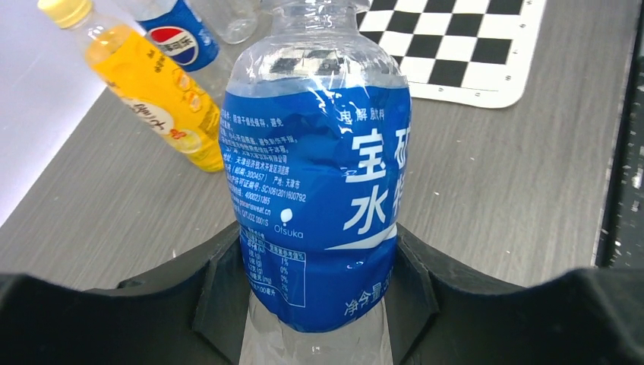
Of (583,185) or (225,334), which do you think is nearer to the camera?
(225,334)

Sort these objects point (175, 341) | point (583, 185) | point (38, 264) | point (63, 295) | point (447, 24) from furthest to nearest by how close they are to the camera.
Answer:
point (38, 264), point (447, 24), point (583, 185), point (175, 341), point (63, 295)

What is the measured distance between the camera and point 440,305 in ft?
0.228

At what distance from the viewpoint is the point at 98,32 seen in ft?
0.836

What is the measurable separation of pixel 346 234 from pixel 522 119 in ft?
1.014

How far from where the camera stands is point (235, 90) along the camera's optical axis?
0.294 ft

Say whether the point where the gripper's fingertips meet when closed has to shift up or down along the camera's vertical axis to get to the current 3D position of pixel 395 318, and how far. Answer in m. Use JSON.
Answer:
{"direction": "down", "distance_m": 0.027}

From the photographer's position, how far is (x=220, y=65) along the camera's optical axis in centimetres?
41.2

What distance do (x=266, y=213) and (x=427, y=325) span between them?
49mm

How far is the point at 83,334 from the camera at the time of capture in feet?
0.148

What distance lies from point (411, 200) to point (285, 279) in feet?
0.802

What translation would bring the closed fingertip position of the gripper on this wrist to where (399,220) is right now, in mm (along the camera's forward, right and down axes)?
(164, 78, 17)

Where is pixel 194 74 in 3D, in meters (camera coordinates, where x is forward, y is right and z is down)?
(0.400, -0.157, -0.133)

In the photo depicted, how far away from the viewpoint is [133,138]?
1.592 ft

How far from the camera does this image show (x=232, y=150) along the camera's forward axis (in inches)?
3.71

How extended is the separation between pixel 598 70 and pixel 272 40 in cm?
37.0

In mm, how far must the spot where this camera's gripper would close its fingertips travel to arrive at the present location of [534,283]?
214

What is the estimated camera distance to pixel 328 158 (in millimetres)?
81

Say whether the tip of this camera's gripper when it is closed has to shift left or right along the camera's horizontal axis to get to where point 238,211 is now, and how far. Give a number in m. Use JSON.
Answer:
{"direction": "left", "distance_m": 0.022}

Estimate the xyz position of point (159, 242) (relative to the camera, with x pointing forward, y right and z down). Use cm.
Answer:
(38.8, -19.4, 7.1)

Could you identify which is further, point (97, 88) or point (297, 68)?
point (97, 88)

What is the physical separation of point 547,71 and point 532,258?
0.643ft

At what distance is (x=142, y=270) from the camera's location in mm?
378

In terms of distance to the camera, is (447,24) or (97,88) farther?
(97,88)

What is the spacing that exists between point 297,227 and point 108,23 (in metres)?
0.275

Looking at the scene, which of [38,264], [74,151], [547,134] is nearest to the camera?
[547,134]

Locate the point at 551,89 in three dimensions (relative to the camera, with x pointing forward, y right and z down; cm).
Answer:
(32.4, 22.9, -9.3)
